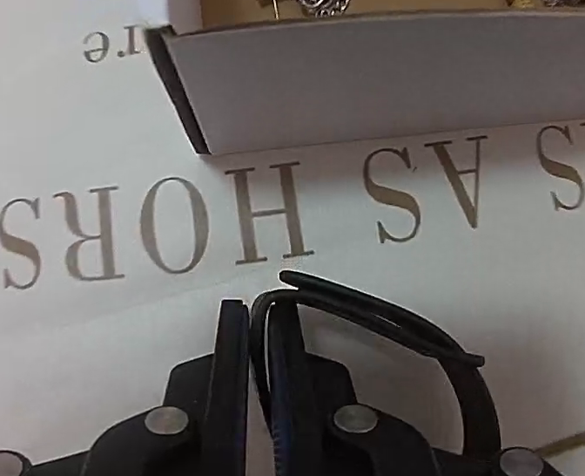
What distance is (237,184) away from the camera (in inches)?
6.12

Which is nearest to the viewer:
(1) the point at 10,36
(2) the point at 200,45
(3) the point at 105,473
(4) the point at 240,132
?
(3) the point at 105,473

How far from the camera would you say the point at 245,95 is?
0.116m

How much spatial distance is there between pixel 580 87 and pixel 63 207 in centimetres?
15.8

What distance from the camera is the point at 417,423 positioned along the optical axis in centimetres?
14.6

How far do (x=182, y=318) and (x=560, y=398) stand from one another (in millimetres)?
118

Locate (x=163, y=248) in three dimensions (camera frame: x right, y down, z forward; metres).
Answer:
(-0.037, 0.004, 0.152)

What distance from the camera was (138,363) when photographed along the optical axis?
146 millimetres

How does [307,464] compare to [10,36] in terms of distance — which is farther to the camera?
[10,36]

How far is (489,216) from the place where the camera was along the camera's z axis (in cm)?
15.6

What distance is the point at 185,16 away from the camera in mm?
108

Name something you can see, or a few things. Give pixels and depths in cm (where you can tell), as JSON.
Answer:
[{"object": "black bracelet", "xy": [411, 341]}, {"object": "open white cardboard box", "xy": [467, 98], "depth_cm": 13.4}]

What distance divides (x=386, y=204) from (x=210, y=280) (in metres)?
0.056

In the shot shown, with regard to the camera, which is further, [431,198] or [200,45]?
[431,198]

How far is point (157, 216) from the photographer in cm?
15.3

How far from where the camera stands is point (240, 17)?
16.2 centimetres

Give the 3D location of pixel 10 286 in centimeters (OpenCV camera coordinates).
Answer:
(-8.6, 1.7, 14.8)
